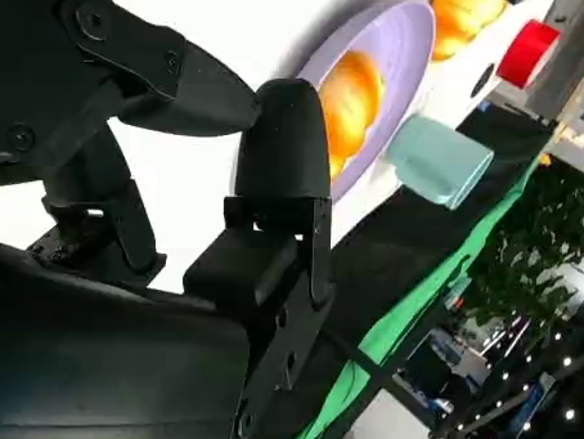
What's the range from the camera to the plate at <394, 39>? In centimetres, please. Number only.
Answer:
38.7
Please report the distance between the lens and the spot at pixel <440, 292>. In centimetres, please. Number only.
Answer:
137.4
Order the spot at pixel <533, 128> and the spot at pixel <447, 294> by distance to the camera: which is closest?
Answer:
spot at pixel <533, 128>
